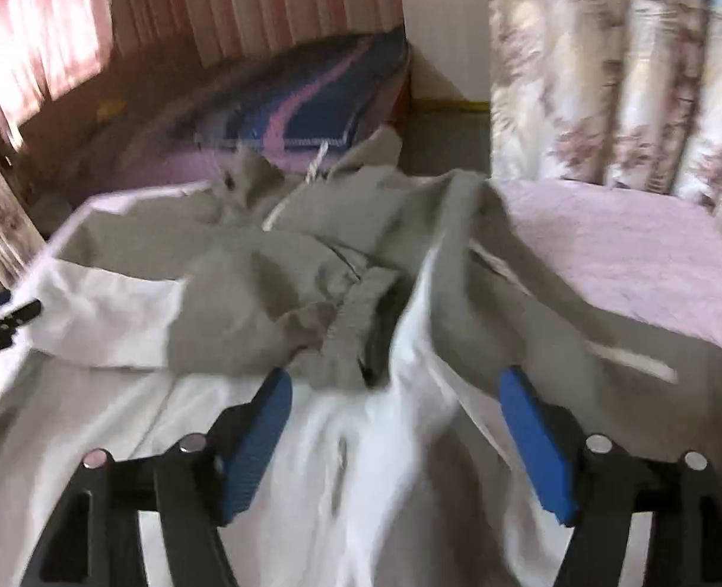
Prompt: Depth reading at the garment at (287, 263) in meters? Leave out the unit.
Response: 0.259

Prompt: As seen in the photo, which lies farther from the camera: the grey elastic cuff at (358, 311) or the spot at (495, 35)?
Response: spot at (495, 35)

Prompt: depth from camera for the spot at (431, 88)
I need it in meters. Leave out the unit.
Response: 2.151

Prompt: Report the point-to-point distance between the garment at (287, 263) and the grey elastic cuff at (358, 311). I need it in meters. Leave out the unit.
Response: 0.077

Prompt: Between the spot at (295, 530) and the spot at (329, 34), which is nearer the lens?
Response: spot at (295, 530)

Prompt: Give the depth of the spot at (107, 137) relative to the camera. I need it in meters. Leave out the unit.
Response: 1.755

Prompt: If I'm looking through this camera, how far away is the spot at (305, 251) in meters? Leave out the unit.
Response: 0.262

